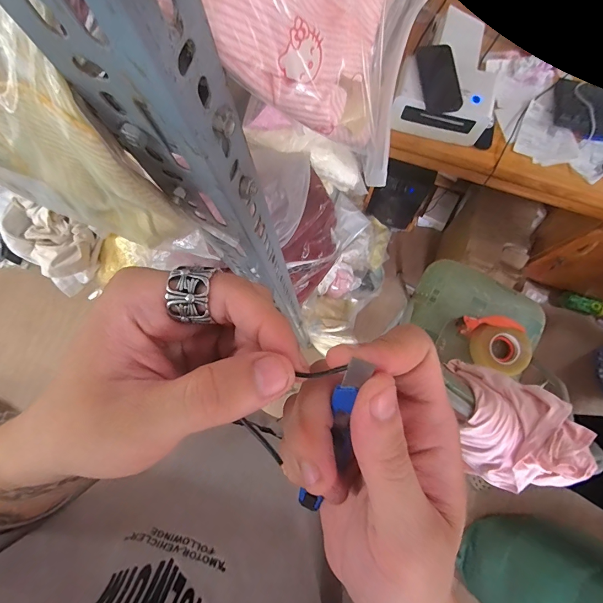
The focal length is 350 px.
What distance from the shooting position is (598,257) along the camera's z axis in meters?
1.140

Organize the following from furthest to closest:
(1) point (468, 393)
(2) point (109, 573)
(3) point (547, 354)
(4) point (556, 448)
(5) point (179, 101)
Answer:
(3) point (547, 354), (1) point (468, 393), (4) point (556, 448), (2) point (109, 573), (5) point (179, 101)

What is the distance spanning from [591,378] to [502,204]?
87.1cm

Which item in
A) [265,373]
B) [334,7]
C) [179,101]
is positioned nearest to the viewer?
[265,373]

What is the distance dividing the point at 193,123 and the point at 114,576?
0.280m

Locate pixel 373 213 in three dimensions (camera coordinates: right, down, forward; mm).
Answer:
(295, -361, 1424)

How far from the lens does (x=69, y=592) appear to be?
0.693ft

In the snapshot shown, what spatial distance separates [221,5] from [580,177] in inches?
39.93

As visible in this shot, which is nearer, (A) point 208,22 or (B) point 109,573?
(A) point 208,22

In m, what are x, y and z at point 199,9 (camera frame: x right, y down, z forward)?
(-0.039, -0.113, 0.134)

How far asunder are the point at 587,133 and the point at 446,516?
1.092 m

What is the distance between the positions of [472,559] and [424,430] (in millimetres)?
1489

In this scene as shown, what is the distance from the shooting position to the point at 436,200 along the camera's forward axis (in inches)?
57.53

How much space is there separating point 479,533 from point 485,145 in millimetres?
1269

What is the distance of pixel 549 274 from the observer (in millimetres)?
1310

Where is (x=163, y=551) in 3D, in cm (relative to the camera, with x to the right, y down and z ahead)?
(-10.0, 18.2, 25.2)

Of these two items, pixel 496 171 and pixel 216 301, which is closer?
pixel 216 301

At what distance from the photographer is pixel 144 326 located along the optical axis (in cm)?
13.1

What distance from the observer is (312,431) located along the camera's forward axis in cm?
13.4

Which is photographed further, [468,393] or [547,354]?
[547,354]

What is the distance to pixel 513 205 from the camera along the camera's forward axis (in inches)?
46.54

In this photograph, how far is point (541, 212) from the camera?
51.26 inches

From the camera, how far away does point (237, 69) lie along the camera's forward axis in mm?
162
